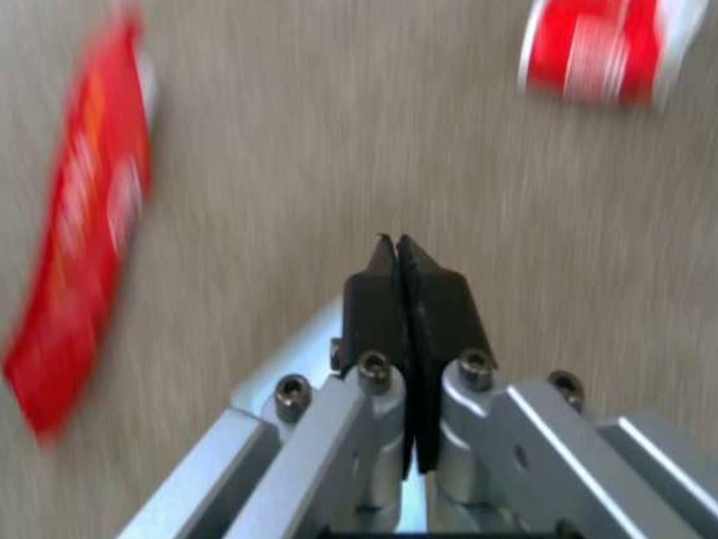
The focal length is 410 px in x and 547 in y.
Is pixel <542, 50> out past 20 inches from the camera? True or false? False
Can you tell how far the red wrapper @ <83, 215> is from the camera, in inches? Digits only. 9.8
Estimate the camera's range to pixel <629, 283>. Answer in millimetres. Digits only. 224
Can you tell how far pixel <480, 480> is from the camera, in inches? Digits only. 3.6
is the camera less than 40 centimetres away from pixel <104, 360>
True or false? True
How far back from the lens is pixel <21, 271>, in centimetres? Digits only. 25.7
